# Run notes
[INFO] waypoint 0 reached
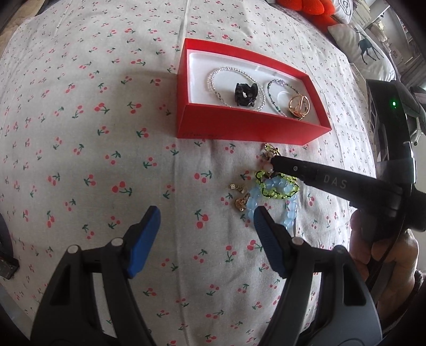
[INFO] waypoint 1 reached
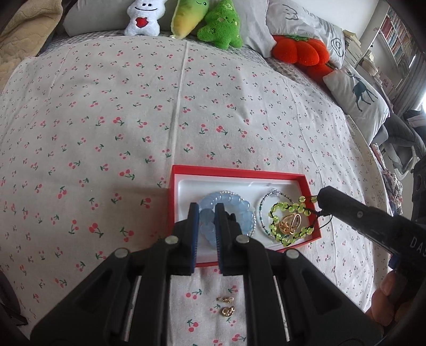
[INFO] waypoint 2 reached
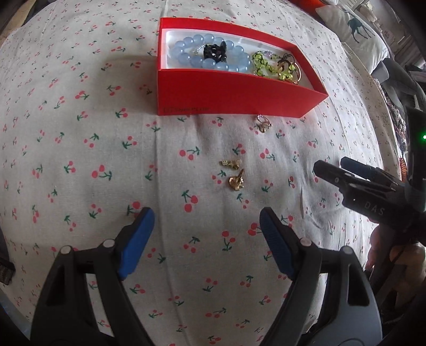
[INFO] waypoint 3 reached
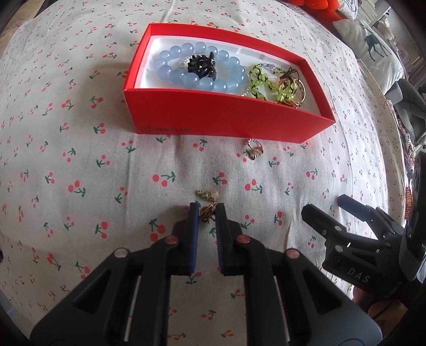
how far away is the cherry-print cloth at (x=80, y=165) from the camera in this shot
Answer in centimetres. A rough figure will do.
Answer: Somewhere near 11 cm.
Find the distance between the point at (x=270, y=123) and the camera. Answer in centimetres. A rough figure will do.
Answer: Roughly 12 cm from the viewpoint.
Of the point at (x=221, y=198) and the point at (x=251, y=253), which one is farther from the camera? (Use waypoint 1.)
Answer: The farther one is the point at (x=221, y=198).
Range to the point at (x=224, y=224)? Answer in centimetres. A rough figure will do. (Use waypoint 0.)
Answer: Approximately 15 cm.
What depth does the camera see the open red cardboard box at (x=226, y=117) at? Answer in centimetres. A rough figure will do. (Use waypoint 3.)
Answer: It's about 12 cm away.
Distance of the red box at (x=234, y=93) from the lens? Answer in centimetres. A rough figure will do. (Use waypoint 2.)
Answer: About 13 cm from the camera.
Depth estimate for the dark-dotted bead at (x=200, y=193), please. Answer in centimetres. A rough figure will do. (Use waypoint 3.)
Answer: I'd say 13 cm.
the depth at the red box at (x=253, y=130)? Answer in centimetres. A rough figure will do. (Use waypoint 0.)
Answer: Close to 16 cm.
